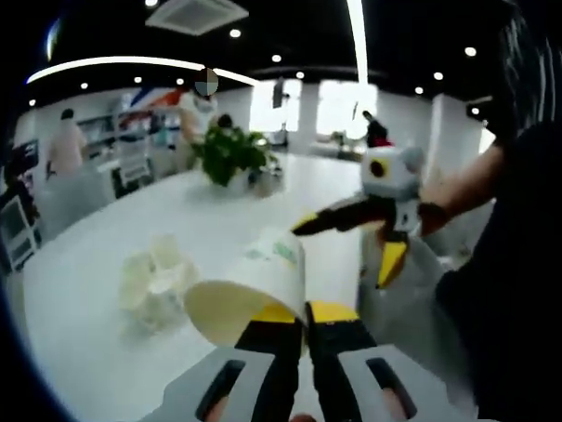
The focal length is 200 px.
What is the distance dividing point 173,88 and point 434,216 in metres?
6.248

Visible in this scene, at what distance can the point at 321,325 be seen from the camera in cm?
7.6

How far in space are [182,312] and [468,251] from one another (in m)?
2.286

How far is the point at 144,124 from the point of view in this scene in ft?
12.156

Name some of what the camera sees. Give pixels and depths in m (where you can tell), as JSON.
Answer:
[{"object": "potted green plant", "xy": [228, 160], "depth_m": 0.777}, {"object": "white paper cup", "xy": [246, 292], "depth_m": 0.087}, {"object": "white table", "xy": [93, 350]}]

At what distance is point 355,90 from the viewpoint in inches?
158.17

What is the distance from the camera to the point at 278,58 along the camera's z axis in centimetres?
353.2

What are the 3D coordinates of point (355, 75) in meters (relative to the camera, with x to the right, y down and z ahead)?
(1.708, -3.321, 3.749)

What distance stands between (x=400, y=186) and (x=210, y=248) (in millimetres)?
484

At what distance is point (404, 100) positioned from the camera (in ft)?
11.514

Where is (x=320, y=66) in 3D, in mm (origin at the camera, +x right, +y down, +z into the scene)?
(824, -3429, 3708)

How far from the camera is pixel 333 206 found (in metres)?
0.287

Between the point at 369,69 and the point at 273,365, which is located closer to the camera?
the point at 273,365

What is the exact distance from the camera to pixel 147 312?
0.816 feet

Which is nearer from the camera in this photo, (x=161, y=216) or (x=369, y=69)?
(x=161, y=216)

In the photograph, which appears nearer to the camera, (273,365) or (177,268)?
(273,365)

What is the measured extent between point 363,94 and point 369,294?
5016 mm

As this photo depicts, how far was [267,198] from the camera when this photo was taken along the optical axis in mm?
876
